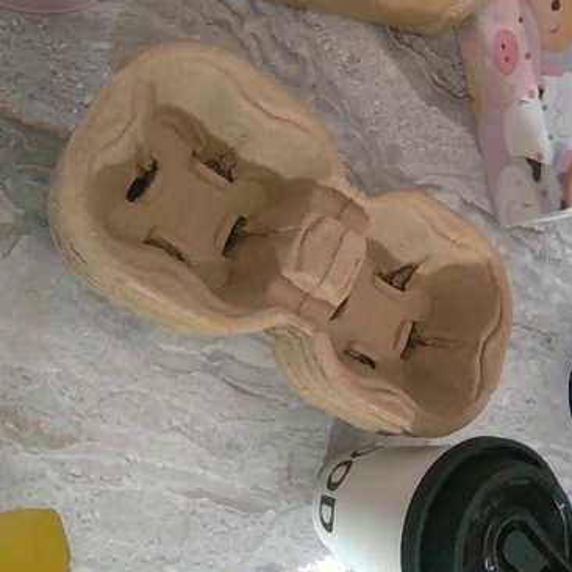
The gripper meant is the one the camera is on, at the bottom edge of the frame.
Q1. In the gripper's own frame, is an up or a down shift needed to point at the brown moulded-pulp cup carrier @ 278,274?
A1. Go down.

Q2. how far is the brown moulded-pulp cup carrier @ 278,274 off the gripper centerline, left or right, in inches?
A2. Close to 1.0 inches left.

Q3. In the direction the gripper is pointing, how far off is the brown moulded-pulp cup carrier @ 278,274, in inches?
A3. I'd say 6.7 inches.

